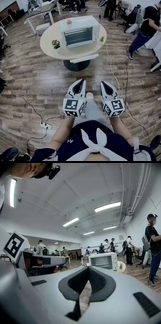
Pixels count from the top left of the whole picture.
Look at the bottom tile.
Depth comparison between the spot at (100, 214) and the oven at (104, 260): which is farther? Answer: the spot at (100, 214)
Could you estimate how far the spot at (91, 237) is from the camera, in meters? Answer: ~5.713m
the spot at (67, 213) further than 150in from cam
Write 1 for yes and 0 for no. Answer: 0
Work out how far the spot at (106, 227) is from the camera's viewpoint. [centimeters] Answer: ~387.5cm
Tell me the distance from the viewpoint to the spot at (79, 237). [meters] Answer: ~5.855m
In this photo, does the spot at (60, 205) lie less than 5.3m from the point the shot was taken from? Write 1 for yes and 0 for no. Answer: 1
